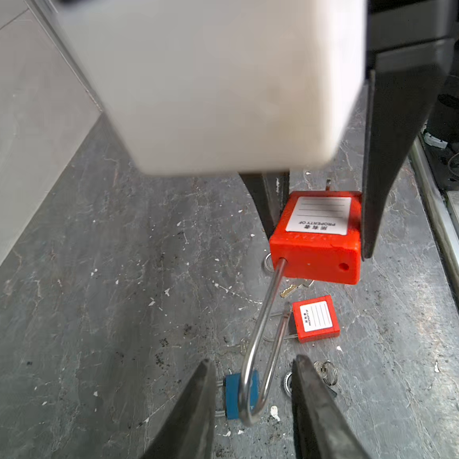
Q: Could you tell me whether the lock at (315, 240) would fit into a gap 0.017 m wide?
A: Nope.
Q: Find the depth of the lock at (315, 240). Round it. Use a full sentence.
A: The lock at (315, 240) sits 12 cm from the camera.
